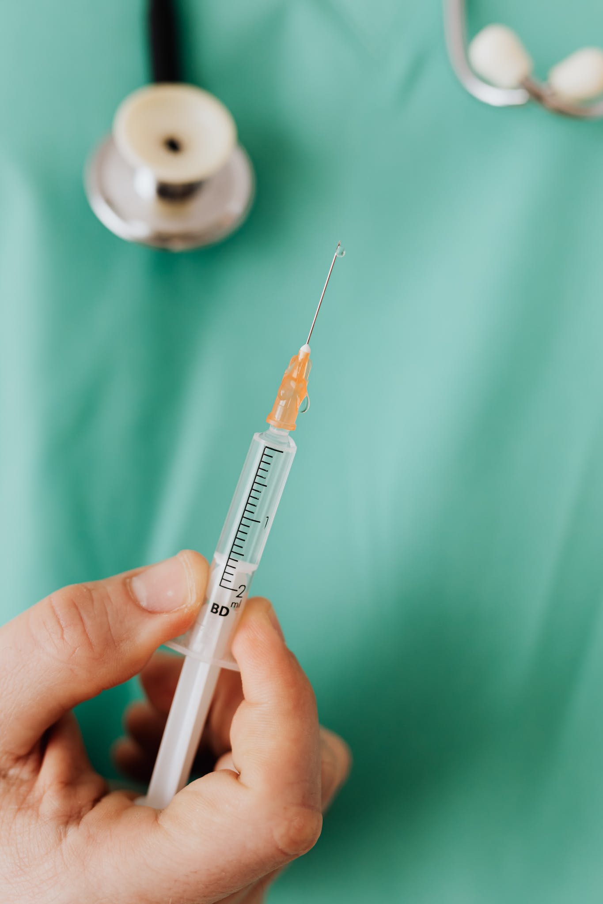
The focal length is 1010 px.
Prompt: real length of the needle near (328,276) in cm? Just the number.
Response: 2.4

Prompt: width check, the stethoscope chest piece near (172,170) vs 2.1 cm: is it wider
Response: Yes

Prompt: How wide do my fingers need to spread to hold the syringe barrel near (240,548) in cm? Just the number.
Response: 1.0

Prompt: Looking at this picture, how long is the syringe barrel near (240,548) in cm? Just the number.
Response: 5.4

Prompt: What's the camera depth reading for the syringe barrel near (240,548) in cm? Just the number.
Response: 22.6

